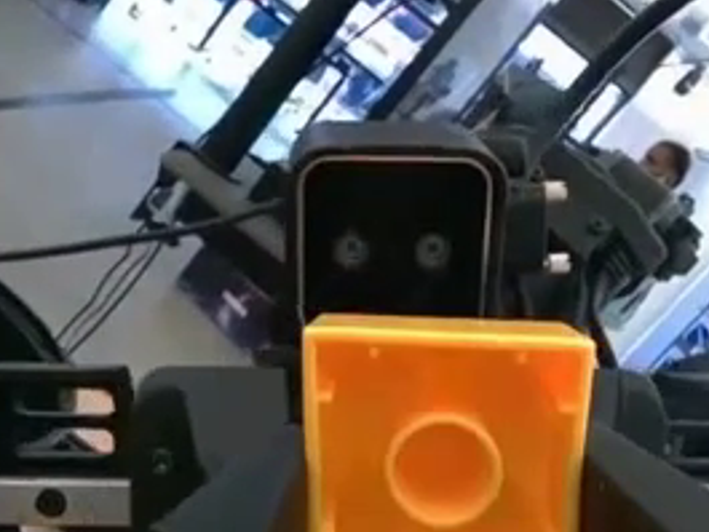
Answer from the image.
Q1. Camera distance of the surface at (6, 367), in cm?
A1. About 18.0 cm.

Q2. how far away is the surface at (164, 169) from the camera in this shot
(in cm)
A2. That's 100.0 cm.

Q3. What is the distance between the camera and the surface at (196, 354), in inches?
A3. 115.2 in, roughly.

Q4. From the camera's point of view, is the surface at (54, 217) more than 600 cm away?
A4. no

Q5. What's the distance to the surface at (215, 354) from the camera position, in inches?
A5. The surface at (215, 354) sits about 119.1 in away.

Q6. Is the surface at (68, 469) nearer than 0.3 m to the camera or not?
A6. yes

